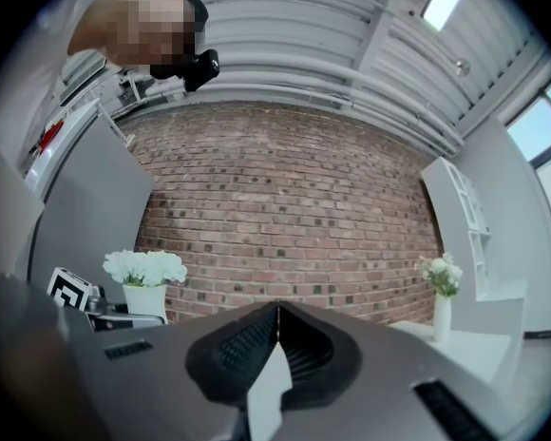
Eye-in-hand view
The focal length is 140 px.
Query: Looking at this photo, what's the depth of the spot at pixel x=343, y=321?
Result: About 6.7 cm.
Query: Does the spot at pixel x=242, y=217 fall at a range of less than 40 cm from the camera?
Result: no
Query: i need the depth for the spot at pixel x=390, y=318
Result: Close to 57.6 cm.
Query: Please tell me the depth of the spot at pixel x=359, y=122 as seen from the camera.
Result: About 121.3 cm from the camera.
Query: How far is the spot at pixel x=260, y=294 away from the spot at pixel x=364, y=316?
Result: Estimated: 55.8 cm.
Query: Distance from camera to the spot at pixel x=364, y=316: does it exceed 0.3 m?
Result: yes
